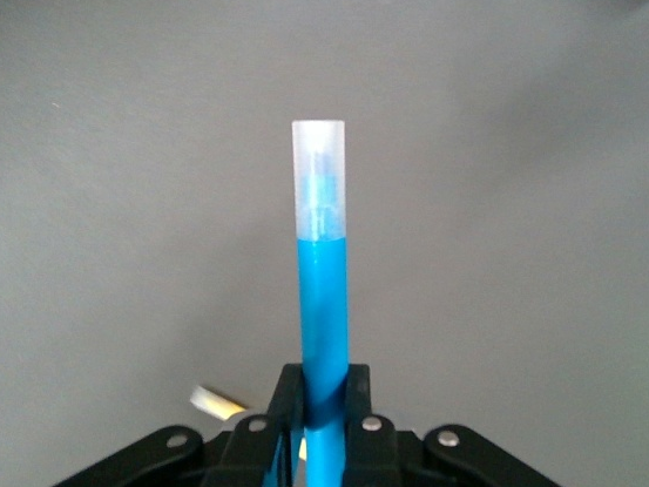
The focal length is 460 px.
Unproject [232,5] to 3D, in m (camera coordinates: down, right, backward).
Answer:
(-0.161, -0.061, -0.305)

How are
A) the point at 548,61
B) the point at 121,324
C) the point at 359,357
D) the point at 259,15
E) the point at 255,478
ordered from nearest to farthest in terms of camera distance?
1. the point at 255,478
2. the point at 259,15
3. the point at 548,61
4. the point at 121,324
5. the point at 359,357

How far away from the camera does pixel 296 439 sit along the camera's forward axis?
14.2 centimetres

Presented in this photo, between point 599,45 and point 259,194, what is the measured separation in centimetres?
28.1

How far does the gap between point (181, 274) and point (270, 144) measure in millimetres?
128

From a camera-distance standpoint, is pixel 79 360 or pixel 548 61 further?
pixel 79 360

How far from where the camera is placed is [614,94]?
341 millimetres

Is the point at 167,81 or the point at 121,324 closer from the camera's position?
the point at 167,81

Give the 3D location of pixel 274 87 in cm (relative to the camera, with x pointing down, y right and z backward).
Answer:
(-11.2, -3.6, -32.5)

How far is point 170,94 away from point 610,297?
41.4 centimetres

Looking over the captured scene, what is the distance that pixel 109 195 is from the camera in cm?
34.6

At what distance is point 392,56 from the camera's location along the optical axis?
1.057 ft

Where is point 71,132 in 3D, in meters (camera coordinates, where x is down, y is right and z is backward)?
(-0.079, -0.180, -0.328)

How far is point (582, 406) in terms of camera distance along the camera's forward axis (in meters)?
0.452

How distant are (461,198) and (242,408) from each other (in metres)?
0.270

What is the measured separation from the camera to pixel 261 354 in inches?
15.90

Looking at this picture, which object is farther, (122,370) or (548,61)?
(122,370)

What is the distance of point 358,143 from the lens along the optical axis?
0.343 meters

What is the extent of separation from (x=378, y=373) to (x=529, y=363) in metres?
0.148

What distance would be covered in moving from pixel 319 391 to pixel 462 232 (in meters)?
0.266

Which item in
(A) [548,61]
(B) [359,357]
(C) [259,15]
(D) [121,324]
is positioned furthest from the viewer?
(B) [359,357]

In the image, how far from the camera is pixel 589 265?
39.4 cm

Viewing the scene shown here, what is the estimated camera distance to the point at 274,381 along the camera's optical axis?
0.415 metres
